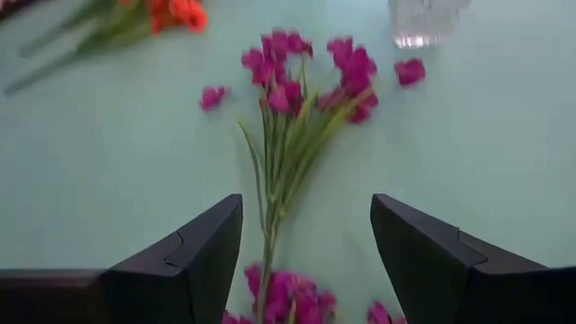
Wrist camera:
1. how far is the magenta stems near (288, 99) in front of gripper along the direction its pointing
17.8 centimetres forward.
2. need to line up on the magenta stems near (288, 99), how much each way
Shift 0.9 centimetres to the left and 1.2 centimetres up.
